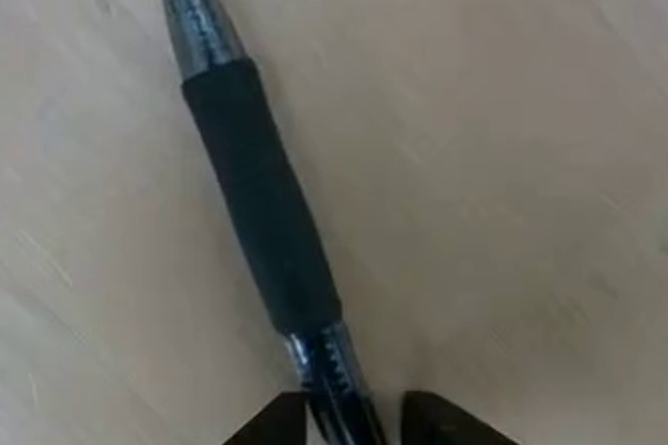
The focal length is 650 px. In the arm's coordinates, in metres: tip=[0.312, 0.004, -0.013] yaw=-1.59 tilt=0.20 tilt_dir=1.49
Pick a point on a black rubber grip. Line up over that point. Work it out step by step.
Black rubber grip: pixel (267, 207)
Where the gripper would land: (362, 420)
Error right in the picture ~ -0.013 m
Error up in the picture ~ 0.038 m
Picture right, in the arm's axes = (cos(yaw), sin(yaw)) = (cos(-1.59), sin(-1.59)) = (-0.019, -1.000)
Picture up, in the arm's axes = (-sin(yaw), cos(yaw)) = (1.000, -0.019)
Move = error right * picture right + error up * picture up = -0.013 * (-0.019, -1.000) + 0.038 * (1.000, -0.019) = (0.038, 0.012) m
Target = tip + move = (0.312, 0.004) + (0.038, 0.012) = (0.350, 0.016) m
Length of the move = sqrt(0.038**2 + 0.012**2) = 0.040 m
Lined up already (within 0.02 m)? 0.040 >= 0.02, so no
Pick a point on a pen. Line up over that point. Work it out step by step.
Pen: pixel (223, 89)
Where the gripper would land: (362, 420)
Error right in the picture ~ -0.019 m
Error up in the picture ~ 0.054 m
Picture right, in the arm's axes = (cos(yaw), sin(yaw)) = (cos(-1.59), sin(-1.59)) = (-0.019, -1.000)
Picture up, in the arm's axes = (-sin(yaw), cos(yaw)) = (1.000, -0.019)
Move = error right * picture right + error up * picture up = -0.019 * (-0.019, -1.000) + 0.054 * (1.000, -0.019) = (0.054, 0.018) m
Target = tip + move = (0.312, 0.004) + (0.054, 0.018) = (0.366, 0.022) m
Length of the move = sqrt(0.054**2 + 0.018**2) = 0.057 m
Lined up already (within 0.02 m)? 0.057 >= 0.02, so no
